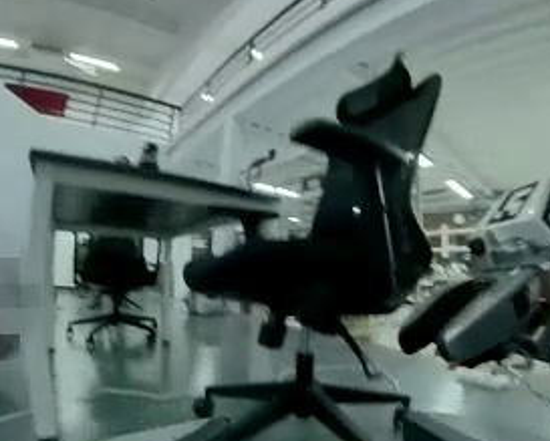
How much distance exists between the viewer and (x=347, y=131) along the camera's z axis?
1.545 feet

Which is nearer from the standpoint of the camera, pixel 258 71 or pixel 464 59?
pixel 464 59

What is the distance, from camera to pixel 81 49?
676.3 centimetres

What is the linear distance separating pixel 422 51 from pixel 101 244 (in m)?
3.155

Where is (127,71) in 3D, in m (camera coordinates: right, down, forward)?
(-4.010, -4.131, 7.844)

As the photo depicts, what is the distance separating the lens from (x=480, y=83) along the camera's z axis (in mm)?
2737

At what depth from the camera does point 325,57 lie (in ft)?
8.499

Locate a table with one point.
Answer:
[142,182]

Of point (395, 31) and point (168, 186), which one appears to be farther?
point (395, 31)

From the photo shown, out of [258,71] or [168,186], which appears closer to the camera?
[168,186]

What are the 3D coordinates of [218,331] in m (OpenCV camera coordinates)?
(-0.436, 0.819, 2.170)

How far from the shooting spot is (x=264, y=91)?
3.246 metres

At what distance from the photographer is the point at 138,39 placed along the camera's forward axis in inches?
264.91

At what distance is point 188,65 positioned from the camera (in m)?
6.307

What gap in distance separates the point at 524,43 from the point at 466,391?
9.506ft

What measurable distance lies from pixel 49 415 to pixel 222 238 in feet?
9.328

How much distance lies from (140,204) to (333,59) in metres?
2.361

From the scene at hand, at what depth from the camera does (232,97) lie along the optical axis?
378.3 cm
